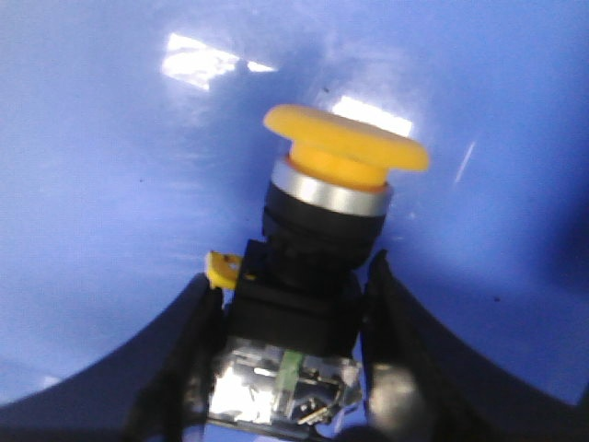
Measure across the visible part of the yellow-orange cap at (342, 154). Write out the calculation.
Actual size ≈ 1.5 cm
Opposite edges: (334, 183), (352, 120)
Size in pixels = √((352 − 334)² + (183 − 120)²) = 66 px
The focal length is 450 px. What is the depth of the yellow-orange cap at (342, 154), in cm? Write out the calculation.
Distance from the camera = focal length × actual size ÷ size in pixels = 450 × 1.5 ÷ 66 = 10.2 cm
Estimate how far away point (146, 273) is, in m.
0.141
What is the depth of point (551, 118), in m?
0.129
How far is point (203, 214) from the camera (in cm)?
13.6
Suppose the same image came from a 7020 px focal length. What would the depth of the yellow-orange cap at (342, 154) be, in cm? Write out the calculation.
Distance from the camera = focal length × actual size ÷ size in pixels = 7020 × 1.5 ÷ 66 = 159.5 cm
